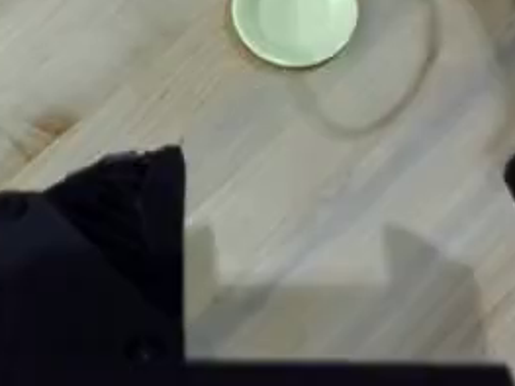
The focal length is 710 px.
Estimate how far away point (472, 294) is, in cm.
40.7
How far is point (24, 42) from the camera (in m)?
0.47
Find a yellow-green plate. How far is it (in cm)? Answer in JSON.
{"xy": [294, 0], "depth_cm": 46.1}
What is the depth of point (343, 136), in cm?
43.8
